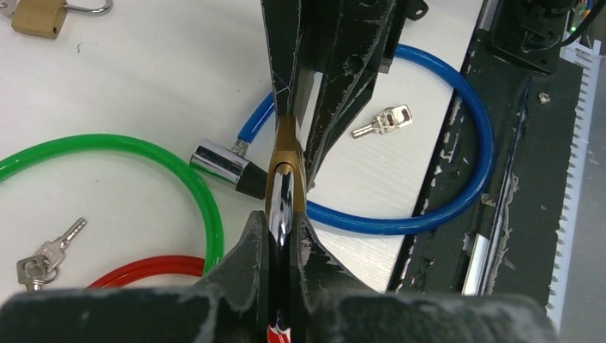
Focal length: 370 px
**Which is farther out, the table near (115, 213) or the spot at (591, 21)?
A: the spot at (591, 21)
B: the table near (115, 213)**
A

**The spot at (38, 27) or the spot at (159, 256): which one is farther away from the camera?
A: the spot at (38, 27)
B: the spot at (159, 256)**
A

**Would you say the spot at (123, 198) lies more than 10 cm from where the camera is?
A: Yes
B: No**
A

**Please give distance of the table near (115, 213) from the spot at (159, 256).
A: 5 cm
B: 18 cm
C: 9 cm**
A

**Camera-to-spot at (251, 186) range?
A: 53 cm
B: 7 cm
C: 13 cm
D: 26 cm**
D

